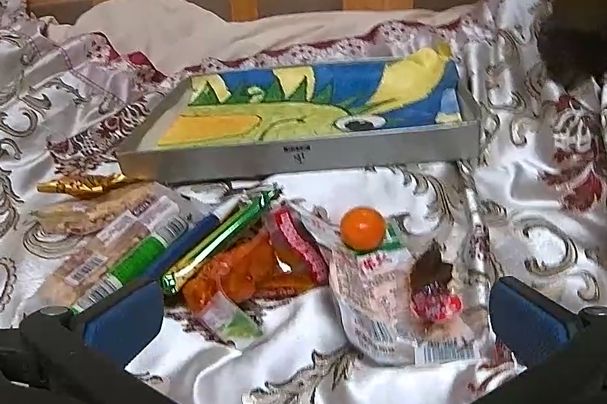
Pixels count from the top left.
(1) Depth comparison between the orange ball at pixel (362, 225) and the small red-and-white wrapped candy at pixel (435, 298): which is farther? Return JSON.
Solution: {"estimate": "orange ball"}
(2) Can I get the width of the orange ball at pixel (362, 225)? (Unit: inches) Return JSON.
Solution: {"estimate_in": 1.3}
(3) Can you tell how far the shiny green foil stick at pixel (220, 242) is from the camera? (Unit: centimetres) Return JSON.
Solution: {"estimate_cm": 33.0}
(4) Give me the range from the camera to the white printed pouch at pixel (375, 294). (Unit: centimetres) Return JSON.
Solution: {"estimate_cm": 31.7}
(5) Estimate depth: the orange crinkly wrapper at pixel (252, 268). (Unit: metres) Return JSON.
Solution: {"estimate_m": 0.306}
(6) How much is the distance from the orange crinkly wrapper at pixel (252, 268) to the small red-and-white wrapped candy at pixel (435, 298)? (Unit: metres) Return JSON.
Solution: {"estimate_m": 0.113}
